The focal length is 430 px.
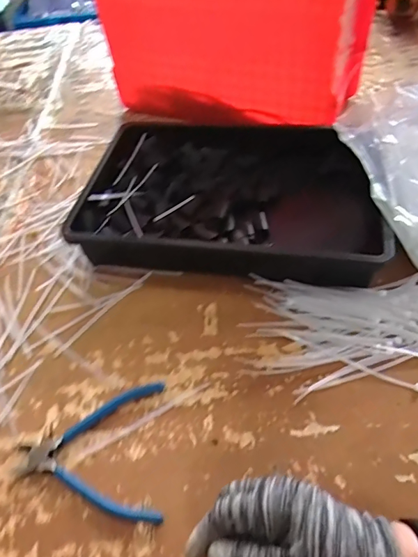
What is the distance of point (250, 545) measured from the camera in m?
0.286

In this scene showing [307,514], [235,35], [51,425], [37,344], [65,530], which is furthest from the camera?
[235,35]

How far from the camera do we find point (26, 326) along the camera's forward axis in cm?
48.9

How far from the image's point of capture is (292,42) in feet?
1.865

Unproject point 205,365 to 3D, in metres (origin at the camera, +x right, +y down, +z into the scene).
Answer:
(-0.004, 0.090, 0.441)

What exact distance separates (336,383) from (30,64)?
92.7 centimetres

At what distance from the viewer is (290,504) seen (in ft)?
0.948

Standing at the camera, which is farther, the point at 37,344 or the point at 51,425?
the point at 37,344

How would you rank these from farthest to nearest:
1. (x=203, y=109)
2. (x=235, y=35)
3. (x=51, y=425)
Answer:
(x=203, y=109) → (x=235, y=35) → (x=51, y=425)

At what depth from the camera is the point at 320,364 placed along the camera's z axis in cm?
42.3

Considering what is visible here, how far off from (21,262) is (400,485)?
490 mm

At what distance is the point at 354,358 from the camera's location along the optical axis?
420mm

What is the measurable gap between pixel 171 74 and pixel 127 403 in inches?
20.79

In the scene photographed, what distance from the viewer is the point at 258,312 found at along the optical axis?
473 mm

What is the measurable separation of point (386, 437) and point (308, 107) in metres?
0.463

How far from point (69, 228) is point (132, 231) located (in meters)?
0.074

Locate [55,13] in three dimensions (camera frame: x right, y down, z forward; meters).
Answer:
(-0.829, -1.430, 2.299)

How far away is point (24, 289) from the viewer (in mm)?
526

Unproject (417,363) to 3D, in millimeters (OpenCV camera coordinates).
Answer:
(204, 83, 417)

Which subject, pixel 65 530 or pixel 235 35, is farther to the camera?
pixel 235 35

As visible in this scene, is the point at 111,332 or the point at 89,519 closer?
the point at 89,519

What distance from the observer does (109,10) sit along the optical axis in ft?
2.116

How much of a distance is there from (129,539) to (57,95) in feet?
2.569
